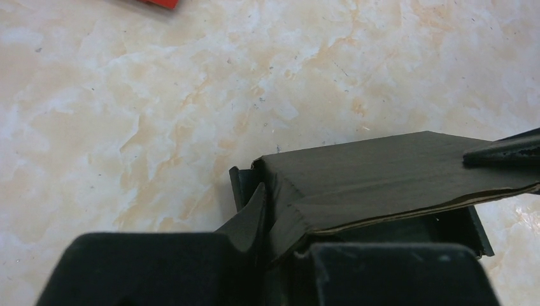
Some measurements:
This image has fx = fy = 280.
the spot at pixel <444, 234> observed depth: 0.178 meters
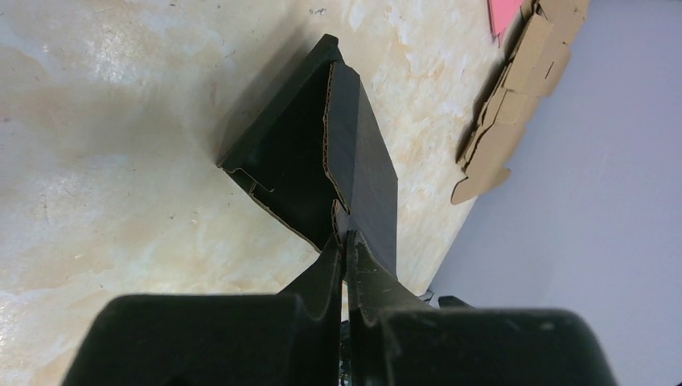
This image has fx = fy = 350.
the spot at pixel <412, 50> observed depth: 0.261 meters
